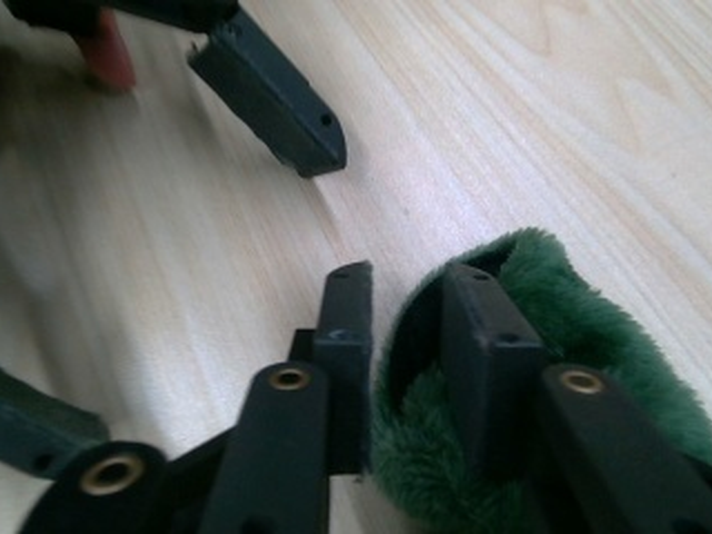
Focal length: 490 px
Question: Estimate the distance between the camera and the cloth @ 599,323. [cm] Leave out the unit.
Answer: 8

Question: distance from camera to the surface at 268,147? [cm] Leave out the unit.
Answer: 13

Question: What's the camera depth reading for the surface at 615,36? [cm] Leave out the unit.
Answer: 15

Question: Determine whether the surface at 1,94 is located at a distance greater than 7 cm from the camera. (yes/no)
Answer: Yes

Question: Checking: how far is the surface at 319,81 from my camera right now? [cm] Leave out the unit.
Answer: 15

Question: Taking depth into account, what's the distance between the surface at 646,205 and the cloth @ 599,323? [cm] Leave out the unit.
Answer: 7

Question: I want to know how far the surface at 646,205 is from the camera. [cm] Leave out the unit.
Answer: 13

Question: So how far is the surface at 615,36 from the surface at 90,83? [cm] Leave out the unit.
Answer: 17

